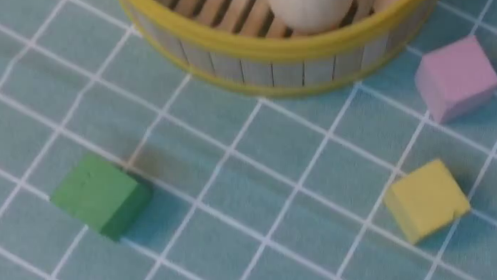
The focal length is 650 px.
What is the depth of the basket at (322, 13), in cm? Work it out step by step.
Real span ≈ 18.1 cm
Opposite edges: (126, 13), (428, 13)
Span in the image = 428 − 126 = 302 px
Distance = focal length × real span ÷ span in the image = 650 × 18.1 ÷ 302 = 39.0 cm
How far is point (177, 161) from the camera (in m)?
0.398
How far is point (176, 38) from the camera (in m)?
0.362
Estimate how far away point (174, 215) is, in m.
0.390
